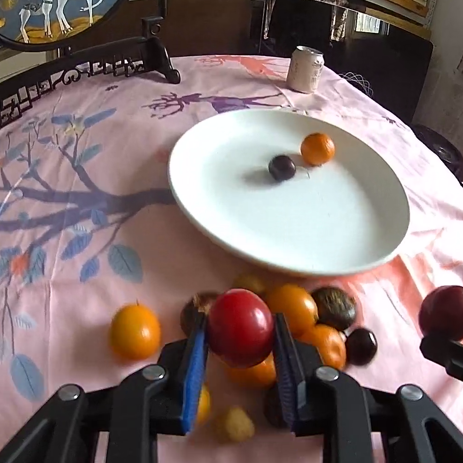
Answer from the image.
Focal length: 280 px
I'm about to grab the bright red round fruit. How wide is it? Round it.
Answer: About 1 in.
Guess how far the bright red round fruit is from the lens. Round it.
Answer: About 4 in.
